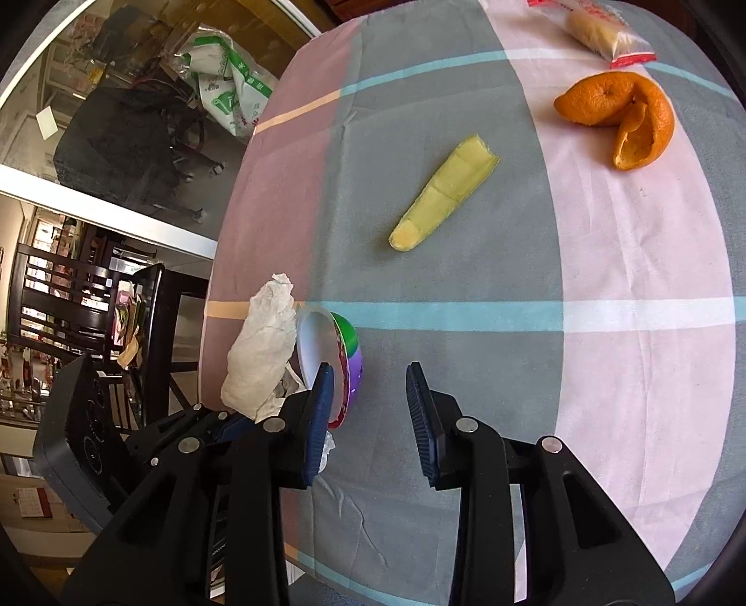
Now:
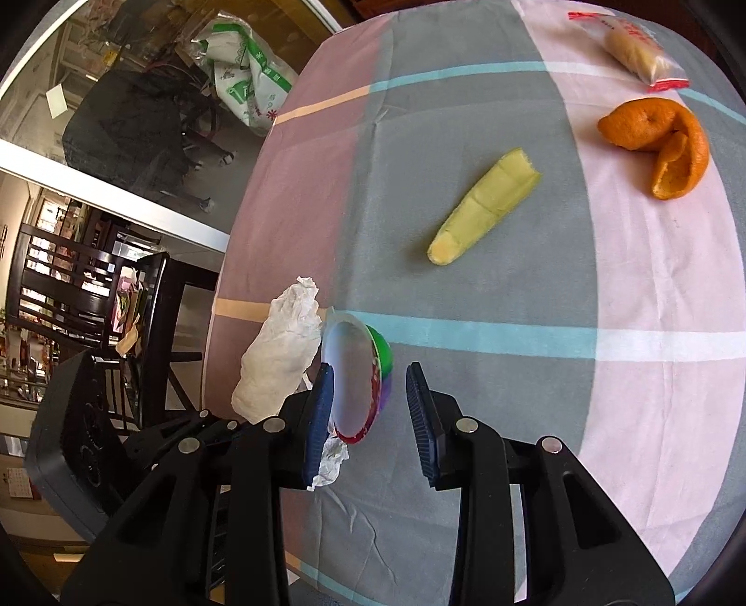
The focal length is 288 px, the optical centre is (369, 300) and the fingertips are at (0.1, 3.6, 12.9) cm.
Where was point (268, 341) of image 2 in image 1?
[250, 337]
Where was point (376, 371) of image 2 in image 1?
[342, 353]
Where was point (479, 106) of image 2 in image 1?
[440, 99]
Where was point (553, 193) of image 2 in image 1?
[512, 174]
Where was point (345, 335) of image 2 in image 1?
[316, 325]
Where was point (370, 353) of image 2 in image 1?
[336, 337]
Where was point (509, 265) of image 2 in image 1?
[471, 246]
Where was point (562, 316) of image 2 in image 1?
[526, 291]
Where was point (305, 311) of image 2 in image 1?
[282, 307]
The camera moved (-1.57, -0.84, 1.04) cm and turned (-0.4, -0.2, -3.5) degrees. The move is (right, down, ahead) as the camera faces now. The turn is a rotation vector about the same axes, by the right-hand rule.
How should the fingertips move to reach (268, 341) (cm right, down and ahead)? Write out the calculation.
In image 1: (250, 337)
Lens distortion: too large to triangulate
Depth by eye ≈ 14.2 cm
Right of the camera ≈ -5.2 cm
Down from the camera ≈ 2.1 cm
Offset = (right, down, depth) - fingertips = (-5.2, 2.1, 14.2) - (0.1, 3.6, 12.9) = (-5.3, -1.5, 1.3) cm
Is that point where the fingertips would close? no
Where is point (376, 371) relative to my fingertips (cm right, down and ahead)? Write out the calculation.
In image 1: (342, 353)
Lens distortion: small
With the camera's turn undone = (342, 353) rotated by (0.4, 0.2, 3.5) degrees = (340, 349)
Shift in x = 340 - 376 = -36 px
Pixels from centre = 340 - 369 = -29 px
Depth = (focal length · move right - pixels from centre · move ahead) / shift = (288 · (-1.57) - (-29) · 1.04) / (-36) = (-452.16 - (-30.16)) / (-36) = -422 / (-36) = 11.7 cm
Right of the camera = (x - centre x) · depth / focal length = (376 - 369) · 11.7 / 288 = 0.3 cm
Down from the camera = (y - centre y) · depth / focal length = (371 - 300) · 11.7 / 288 = 2.9 cm
Offset = (right, down, depth) - fingertips = (0.3, 2.9, 11.7) - (0.1, 3.6, 12.9) = (0.2, -0.7, -1.2) cm
Is that point where the fingertips would close? maybe
